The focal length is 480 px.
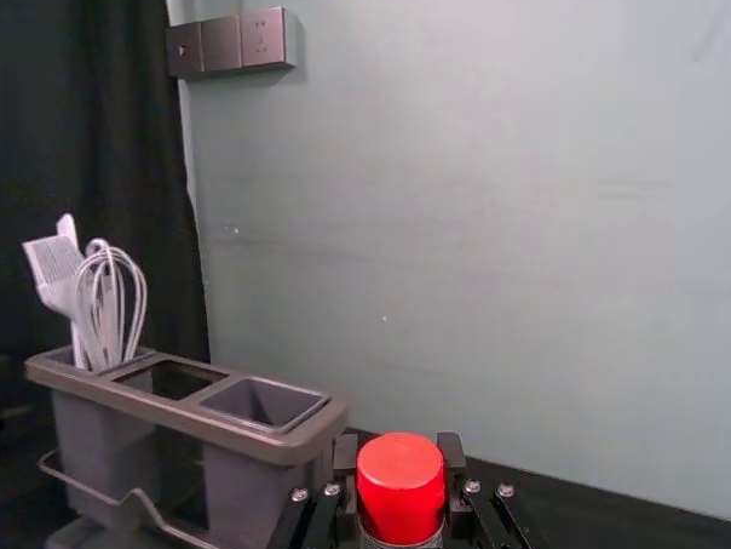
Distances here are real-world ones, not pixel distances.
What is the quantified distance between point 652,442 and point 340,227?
0.60 metres

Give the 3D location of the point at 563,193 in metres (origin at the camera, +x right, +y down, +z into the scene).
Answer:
(0.287, -0.118, 0.691)

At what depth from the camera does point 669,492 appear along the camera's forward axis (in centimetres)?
71.8

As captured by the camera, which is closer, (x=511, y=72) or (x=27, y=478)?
(x=27, y=478)

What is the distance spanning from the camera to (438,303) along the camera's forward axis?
2.643 ft

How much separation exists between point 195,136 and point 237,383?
0.77 metres

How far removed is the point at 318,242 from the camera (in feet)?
2.88

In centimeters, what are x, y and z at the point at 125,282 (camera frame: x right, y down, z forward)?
(-46.5, 1.7, 91.6)

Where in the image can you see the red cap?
[402, 487]

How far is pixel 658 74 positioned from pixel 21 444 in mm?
889

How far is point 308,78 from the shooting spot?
0.82 m

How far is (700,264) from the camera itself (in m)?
0.64

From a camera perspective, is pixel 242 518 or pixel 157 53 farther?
pixel 157 53

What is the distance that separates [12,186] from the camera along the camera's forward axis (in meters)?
0.77

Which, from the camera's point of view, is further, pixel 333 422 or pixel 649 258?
pixel 649 258

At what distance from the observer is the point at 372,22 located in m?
0.75

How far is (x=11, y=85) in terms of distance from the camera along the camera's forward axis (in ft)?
2.43

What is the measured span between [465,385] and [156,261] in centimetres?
63.9
